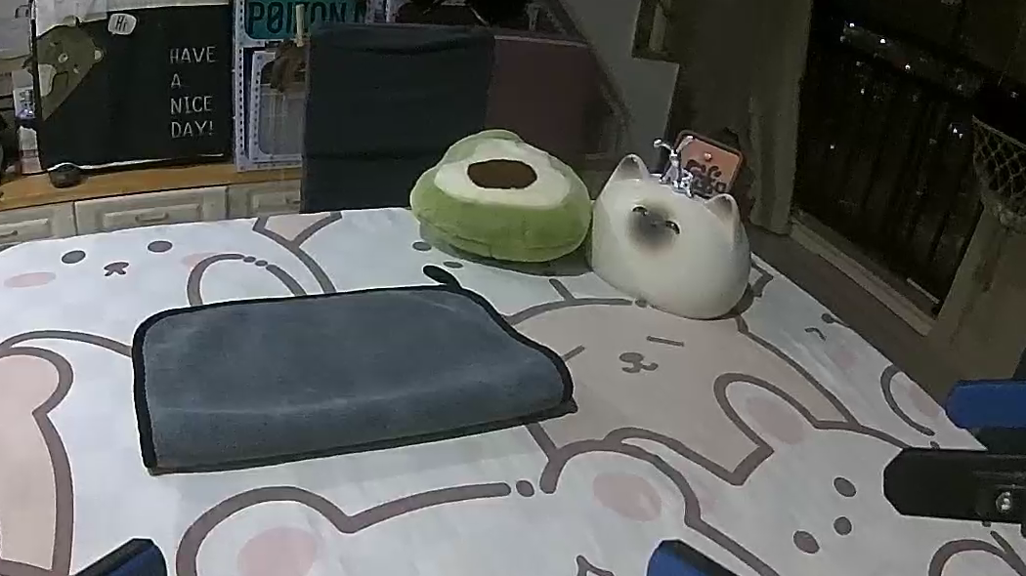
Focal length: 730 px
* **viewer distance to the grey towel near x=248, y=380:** 50.3 cm.
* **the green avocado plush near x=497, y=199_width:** 17.1 cm.
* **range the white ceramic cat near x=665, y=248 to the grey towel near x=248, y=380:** 39.6 cm.
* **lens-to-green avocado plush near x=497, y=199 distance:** 66.2 cm.
